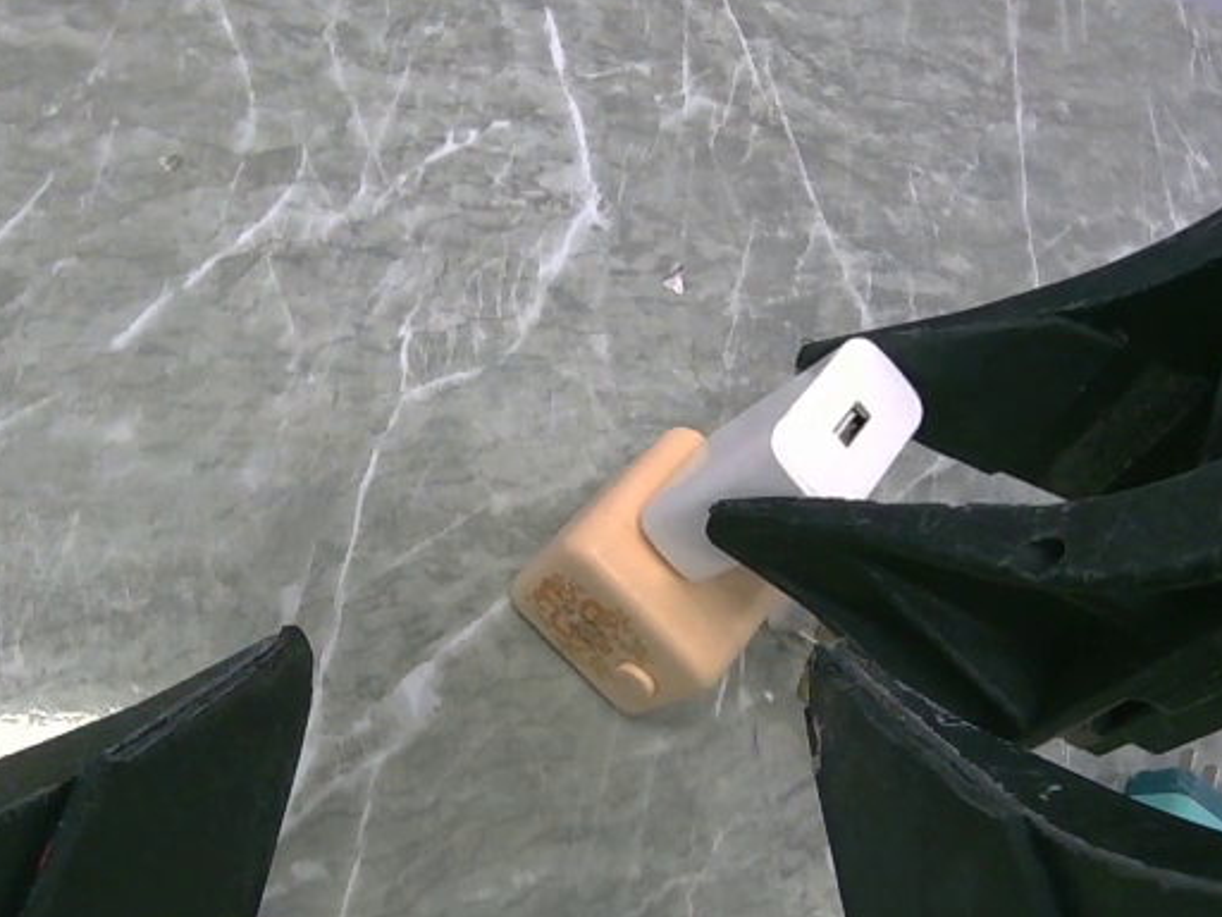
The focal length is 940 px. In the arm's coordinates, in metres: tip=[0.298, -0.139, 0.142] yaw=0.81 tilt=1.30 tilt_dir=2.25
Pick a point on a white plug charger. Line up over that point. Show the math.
White plug charger: pixel (822, 435)
Where the gripper would land: (376, 773)
Error right in the picture: about 0.062 m
Error up in the picture: about 0.059 m
Picture right, in the arm's axes = (cos(yaw), sin(yaw)) = (cos(0.81), sin(0.81)) = (0.689, 0.724)
Picture up, in the arm's axes = (-sin(yaw), cos(yaw)) = (-0.724, 0.689)
Move = error right * picture right + error up * picture up = 0.062 * (0.689, 0.724) + 0.059 * (-0.724, 0.689) = (0.000, 0.086) m
New position = tip + move = (0.298, -0.139) + (0.000, 0.086) = (0.298, -0.053) m
Distance to move = sqrt(0.000^2 + 0.086^2) = 0.086 m
Lined up to begin with (within 0.02 m)? 0.086 >= 0.02, so no
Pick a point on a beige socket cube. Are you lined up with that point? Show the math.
Beige socket cube: pixel (652, 634)
Where the gripper would land: (376, 773)
Error right in the picture: about 0.055 m
Error up in the picture: about 0.031 m
Picture right, in the arm's axes = (cos(yaw), sin(yaw)) = (cos(0.81), sin(0.81)) = (0.689, 0.724)
Picture up, in the arm's axes = (-sin(yaw), cos(yaw)) = (-0.724, 0.689)
Move = error right * picture right + error up * picture up = 0.055 * (0.689, 0.724) + 0.031 * (-0.724, 0.689) = (0.015, 0.061) m
New position = tip + move = (0.298, -0.139) + (0.015, 0.061) = (0.313, -0.078) m
Distance to move = sqrt(0.015^2 + 0.061^2) = 0.063 m
Lined up (within 0.02 m)? 0.063 >= 0.02, so no
